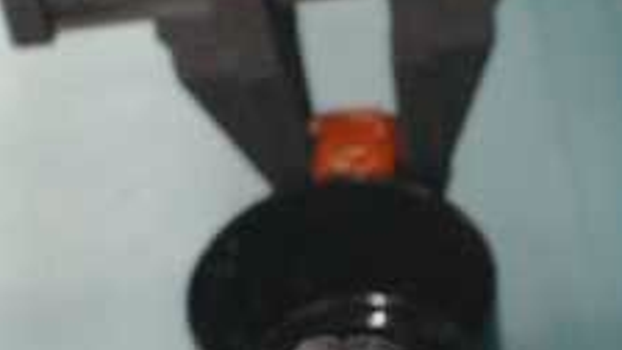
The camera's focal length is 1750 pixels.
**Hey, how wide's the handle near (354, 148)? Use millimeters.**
22 millimeters or so.

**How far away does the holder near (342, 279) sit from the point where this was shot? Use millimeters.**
Close to 434 millimeters.

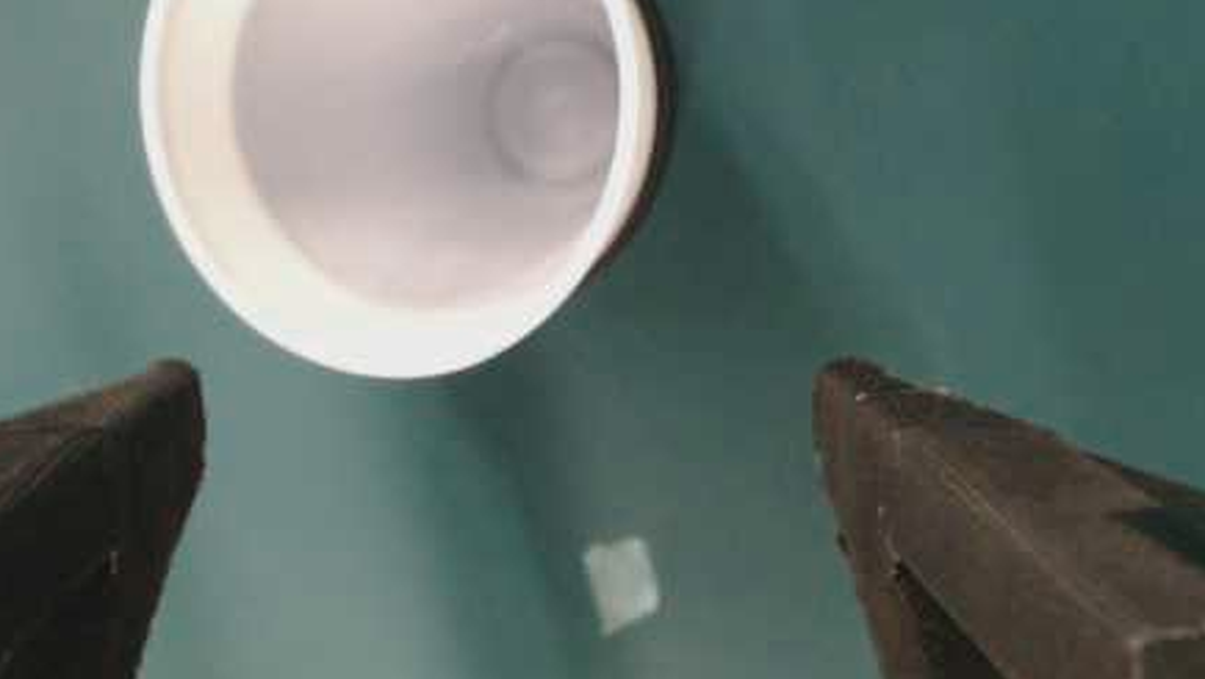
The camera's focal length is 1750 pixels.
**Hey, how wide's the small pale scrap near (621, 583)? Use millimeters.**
14 millimeters or so.

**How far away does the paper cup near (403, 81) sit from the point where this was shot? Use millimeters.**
Close to 306 millimeters.

